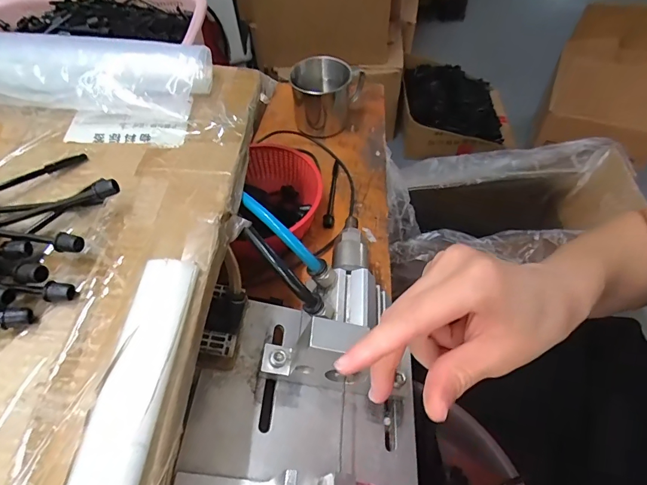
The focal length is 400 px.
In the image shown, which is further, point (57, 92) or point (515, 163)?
point (515, 163)

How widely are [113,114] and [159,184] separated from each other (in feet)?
0.260

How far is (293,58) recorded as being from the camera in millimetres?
1440

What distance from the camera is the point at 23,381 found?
0.619 feet

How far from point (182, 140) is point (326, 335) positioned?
170mm

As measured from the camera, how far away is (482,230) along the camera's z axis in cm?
104.6

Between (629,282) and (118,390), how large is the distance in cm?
34.5

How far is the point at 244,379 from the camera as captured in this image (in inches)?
10.88

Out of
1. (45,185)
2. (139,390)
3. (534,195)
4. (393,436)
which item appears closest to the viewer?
(139,390)

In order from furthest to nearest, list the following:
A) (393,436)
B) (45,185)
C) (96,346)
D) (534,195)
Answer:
(534,195), (393,436), (45,185), (96,346)

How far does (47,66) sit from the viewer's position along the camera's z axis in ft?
0.931

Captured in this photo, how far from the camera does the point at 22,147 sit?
281 mm

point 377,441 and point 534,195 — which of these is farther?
point 534,195

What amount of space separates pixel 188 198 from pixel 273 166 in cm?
21.0

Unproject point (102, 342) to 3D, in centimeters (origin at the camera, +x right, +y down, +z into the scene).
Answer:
(-11.0, 5.0, 19.9)

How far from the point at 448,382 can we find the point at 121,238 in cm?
19.4

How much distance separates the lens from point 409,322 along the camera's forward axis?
186 millimetres

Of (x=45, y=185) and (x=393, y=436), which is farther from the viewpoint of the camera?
(x=393, y=436)

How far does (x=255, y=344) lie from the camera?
29.4cm

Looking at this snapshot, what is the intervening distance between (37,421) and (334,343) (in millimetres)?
148

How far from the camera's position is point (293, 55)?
56.06 inches

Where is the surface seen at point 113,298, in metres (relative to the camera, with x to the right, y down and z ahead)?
(-0.111, 0.030, 0.212)

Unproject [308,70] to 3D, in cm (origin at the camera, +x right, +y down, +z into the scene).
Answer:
(-1.8, -20.7, 48.4)
